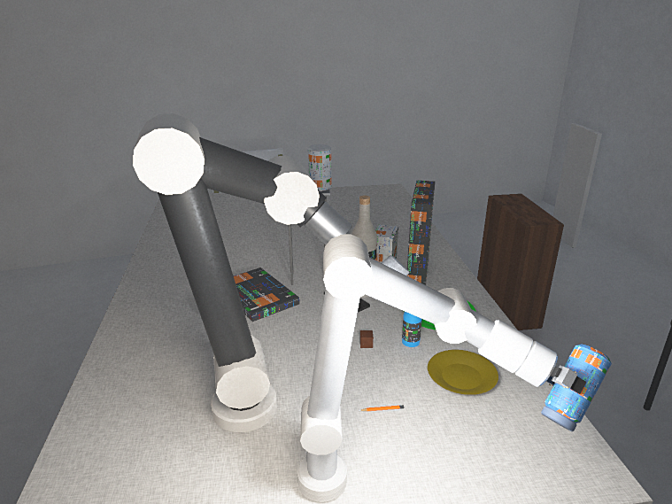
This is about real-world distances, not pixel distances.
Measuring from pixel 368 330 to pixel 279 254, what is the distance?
0.577m

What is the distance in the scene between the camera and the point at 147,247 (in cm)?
183.8

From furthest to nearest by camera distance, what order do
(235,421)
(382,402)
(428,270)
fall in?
(428,270), (382,402), (235,421)

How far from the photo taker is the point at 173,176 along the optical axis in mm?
803

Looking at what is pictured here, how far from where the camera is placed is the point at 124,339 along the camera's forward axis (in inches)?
52.83

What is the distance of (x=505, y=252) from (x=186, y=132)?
226.4 cm

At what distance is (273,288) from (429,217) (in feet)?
1.646

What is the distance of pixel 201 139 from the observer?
2.802 feet

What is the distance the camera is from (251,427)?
104.7cm

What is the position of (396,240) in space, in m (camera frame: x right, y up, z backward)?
(0.184, 0.035, -1.567)

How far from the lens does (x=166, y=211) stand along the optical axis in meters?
0.858

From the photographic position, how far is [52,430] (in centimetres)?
105.9

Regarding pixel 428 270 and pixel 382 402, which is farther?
pixel 428 270

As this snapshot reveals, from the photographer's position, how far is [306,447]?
0.853 m

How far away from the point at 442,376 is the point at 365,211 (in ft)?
1.625

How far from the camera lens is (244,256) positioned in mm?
1772

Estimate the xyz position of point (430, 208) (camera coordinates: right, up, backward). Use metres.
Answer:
(0.262, 0.120, -1.423)

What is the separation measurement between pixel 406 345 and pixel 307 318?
29.0 cm

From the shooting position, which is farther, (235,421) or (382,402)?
(382,402)

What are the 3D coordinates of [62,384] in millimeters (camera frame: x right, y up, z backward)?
(-1284, -624, -2414)

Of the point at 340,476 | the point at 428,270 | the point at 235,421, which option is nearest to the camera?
the point at 340,476

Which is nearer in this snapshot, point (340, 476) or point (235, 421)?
point (340, 476)

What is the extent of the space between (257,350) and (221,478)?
24.9 centimetres
